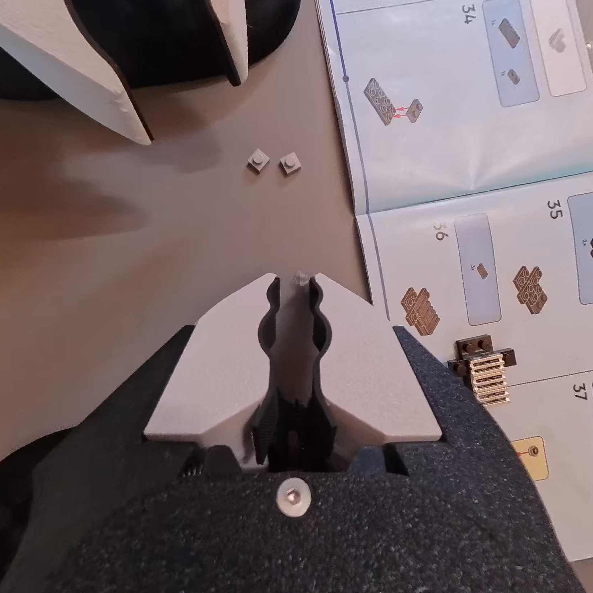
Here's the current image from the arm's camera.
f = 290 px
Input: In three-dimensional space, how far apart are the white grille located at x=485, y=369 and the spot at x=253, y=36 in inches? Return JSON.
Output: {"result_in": 7.5}
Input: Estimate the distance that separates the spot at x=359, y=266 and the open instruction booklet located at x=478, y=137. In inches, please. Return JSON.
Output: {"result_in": 3.5}
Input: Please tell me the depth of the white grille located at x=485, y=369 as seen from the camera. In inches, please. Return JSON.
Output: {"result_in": 5.5}
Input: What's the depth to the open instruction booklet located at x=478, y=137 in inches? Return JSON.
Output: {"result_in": 5.8}
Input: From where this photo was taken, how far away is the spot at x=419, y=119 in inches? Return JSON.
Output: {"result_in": 5.8}
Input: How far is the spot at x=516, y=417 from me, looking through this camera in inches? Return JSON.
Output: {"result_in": 5.9}
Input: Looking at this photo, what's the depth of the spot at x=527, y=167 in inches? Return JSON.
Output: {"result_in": 5.8}
